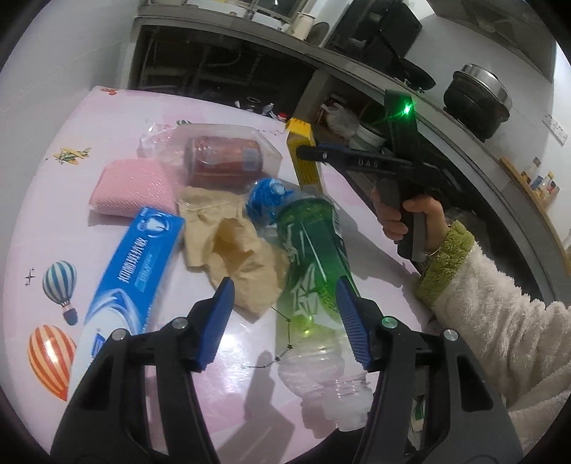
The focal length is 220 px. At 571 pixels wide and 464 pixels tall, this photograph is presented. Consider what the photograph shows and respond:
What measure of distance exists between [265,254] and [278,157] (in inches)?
5.87

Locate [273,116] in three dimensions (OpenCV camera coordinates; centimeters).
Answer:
(-7.3, -58.0, 104.9)

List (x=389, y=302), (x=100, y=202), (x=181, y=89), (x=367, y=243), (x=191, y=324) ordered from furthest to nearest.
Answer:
(x=181, y=89), (x=367, y=243), (x=389, y=302), (x=100, y=202), (x=191, y=324)

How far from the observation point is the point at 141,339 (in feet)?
0.20

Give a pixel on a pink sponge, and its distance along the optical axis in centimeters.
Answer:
(131, 187), 17.7 centimeters

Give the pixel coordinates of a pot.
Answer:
[478,96]

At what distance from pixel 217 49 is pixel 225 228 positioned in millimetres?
1390

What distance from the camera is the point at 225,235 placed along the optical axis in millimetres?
187

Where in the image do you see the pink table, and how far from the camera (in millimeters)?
(228, 118), 448 millimeters

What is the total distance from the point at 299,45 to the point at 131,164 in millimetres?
1191

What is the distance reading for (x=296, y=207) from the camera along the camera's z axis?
21.4 centimetres

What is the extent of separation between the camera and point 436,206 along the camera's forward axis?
22.6 centimetres

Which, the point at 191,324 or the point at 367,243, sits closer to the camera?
the point at 191,324

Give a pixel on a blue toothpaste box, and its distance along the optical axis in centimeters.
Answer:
(131,271), 12.8 centimeters

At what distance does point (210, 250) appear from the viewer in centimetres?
19.2

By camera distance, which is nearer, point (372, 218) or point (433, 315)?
point (433, 315)

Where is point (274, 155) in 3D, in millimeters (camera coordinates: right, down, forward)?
(-17, -93, 276)

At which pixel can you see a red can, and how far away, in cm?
[221, 160], 23.6 cm

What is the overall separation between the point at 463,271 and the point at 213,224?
323 millimetres

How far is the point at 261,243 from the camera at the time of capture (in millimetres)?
187

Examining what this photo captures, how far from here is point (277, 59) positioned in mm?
1135

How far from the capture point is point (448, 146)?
1.711ft

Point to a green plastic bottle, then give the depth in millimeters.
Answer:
(314, 257), 183 millimeters
